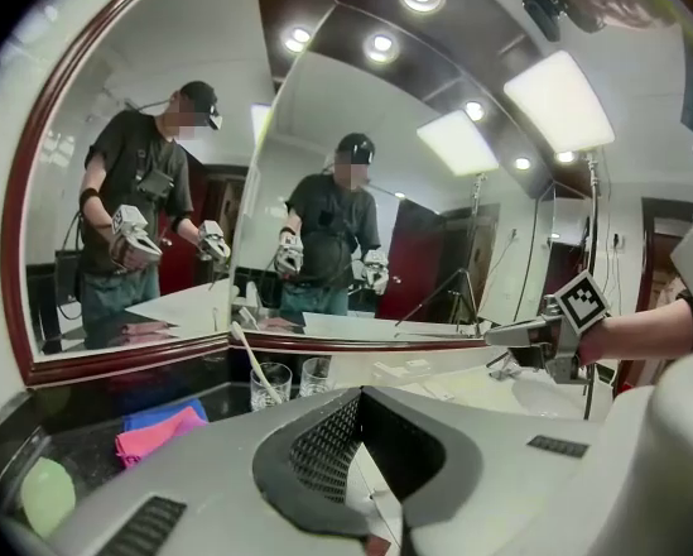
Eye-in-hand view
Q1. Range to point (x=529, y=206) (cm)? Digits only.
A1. 115.1

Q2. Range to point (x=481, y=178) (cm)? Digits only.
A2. 91.2

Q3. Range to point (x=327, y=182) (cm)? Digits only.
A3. 97.7

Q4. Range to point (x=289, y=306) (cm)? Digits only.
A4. 101.7

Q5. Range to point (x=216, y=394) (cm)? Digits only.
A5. 32.0

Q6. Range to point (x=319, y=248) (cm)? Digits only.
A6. 100.6

